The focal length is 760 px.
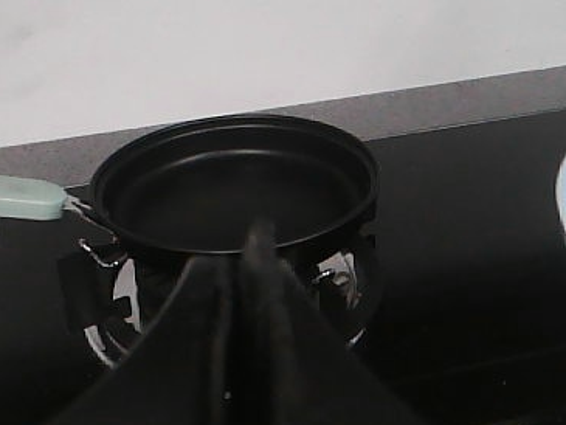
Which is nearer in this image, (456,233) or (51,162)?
(456,233)

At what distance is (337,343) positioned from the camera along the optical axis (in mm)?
92

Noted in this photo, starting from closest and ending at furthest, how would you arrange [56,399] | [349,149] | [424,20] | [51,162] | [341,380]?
[341,380], [56,399], [349,149], [51,162], [424,20]

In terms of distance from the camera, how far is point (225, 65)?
0.694 m

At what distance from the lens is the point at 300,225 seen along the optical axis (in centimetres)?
44.1

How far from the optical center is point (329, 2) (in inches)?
27.09

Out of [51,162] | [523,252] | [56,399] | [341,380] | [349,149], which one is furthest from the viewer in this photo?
[51,162]

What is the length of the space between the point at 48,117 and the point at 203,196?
269 mm

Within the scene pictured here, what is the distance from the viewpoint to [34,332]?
0.457 meters

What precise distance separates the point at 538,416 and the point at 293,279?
0.320m

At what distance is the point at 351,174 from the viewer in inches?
18.01

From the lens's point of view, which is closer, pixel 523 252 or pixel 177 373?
pixel 177 373

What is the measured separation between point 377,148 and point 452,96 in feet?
0.453

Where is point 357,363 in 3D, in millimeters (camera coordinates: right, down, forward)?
(8, 17, 88)

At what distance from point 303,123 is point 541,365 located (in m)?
0.198

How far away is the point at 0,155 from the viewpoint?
0.661 metres

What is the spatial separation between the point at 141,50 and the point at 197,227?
277 mm

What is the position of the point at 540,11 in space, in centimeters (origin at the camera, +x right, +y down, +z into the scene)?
(25.5, -19.9, 75.5)

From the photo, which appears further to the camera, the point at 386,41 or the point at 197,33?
the point at 386,41

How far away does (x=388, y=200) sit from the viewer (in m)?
0.571

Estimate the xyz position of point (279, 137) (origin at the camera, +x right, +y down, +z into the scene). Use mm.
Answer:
(-2, -49, 497)

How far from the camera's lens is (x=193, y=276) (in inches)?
4.37

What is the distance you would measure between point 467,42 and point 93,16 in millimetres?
364
